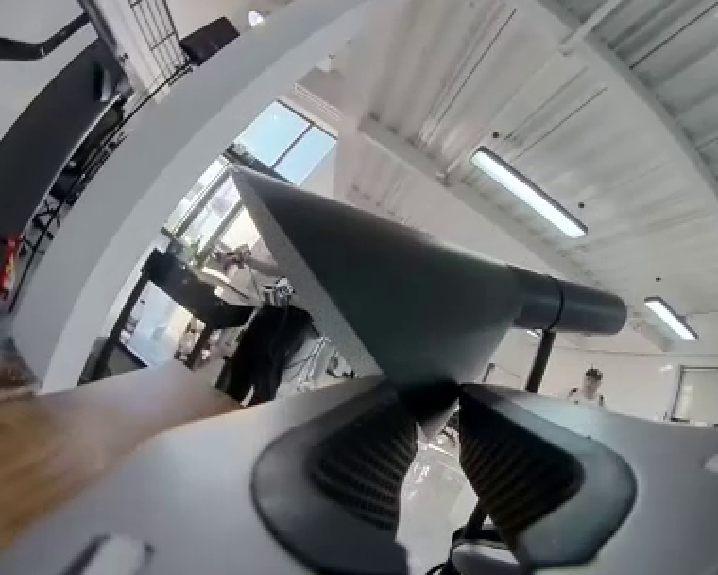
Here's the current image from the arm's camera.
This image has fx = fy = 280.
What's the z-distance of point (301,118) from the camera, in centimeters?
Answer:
716.0 cm
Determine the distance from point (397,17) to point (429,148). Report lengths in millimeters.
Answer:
1334 mm
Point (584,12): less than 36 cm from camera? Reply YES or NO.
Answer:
NO
